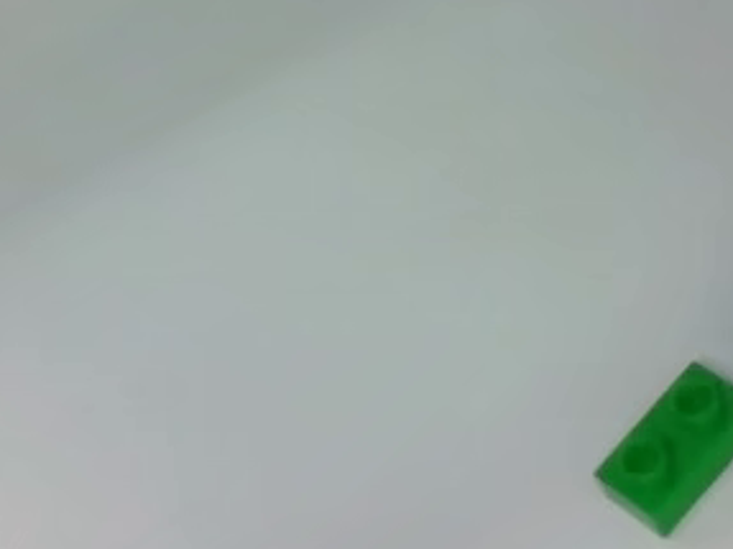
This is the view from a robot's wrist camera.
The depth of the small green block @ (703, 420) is 0.297 meters.
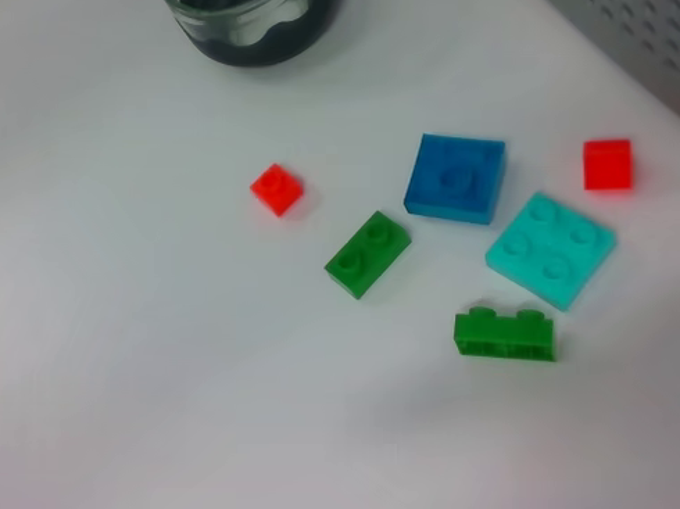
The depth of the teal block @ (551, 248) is 0.292 meters.
